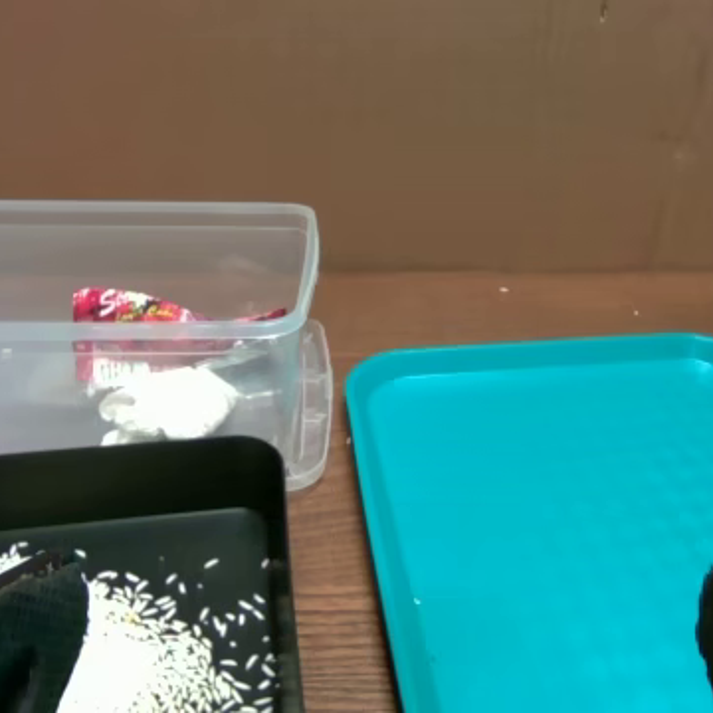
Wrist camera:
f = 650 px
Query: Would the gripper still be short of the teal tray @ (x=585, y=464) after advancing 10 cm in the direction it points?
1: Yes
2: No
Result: 1
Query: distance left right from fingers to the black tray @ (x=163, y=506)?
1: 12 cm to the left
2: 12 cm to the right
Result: 1
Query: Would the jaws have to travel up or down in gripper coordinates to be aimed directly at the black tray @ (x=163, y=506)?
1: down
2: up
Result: 1
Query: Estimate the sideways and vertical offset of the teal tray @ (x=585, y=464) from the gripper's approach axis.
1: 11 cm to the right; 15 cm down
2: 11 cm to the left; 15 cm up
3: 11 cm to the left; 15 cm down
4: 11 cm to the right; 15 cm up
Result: 1
